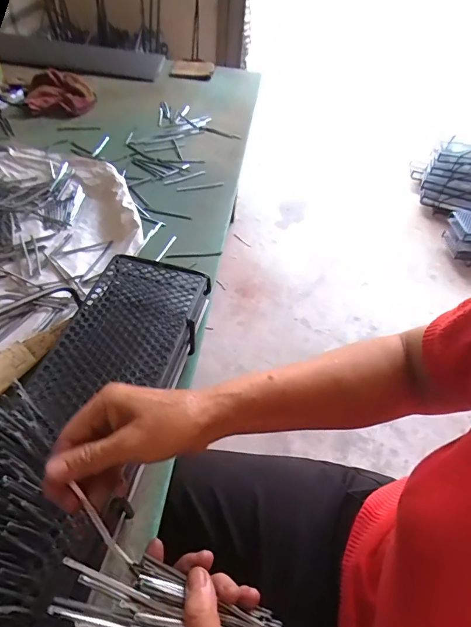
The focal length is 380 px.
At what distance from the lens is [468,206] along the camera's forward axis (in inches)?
80.48

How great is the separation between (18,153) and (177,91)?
603 mm

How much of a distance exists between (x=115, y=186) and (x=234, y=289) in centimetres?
81.7

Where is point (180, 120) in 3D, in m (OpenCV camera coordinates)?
(-0.150, -0.531, 1.046)

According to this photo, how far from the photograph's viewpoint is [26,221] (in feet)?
2.329

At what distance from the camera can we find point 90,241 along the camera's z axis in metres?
0.691

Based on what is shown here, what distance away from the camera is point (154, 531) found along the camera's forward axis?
40.5cm

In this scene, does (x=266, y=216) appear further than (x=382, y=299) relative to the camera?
Yes

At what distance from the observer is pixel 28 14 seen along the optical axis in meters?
1.666

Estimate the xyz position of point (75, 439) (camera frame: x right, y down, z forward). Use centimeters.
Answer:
(-11.8, 9.3, 28.0)

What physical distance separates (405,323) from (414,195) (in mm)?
1034

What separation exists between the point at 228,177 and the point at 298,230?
1051 millimetres

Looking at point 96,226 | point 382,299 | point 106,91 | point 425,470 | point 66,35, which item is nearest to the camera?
point 425,470

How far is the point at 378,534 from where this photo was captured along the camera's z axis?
38.1 centimetres

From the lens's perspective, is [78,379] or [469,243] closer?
[78,379]

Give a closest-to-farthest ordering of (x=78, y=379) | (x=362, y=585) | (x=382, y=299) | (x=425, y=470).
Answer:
(x=425, y=470) → (x=362, y=585) → (x=78, y=379) → (x=382, y=299)

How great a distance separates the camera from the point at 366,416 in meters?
0.364

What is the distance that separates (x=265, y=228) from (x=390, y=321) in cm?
72.4

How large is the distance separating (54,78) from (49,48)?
51.0 cm

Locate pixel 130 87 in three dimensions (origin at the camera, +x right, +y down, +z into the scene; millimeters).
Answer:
(-326, -699, 1176)

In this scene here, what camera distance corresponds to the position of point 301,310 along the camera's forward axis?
1454 millimetres

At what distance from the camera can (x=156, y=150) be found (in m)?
0.940
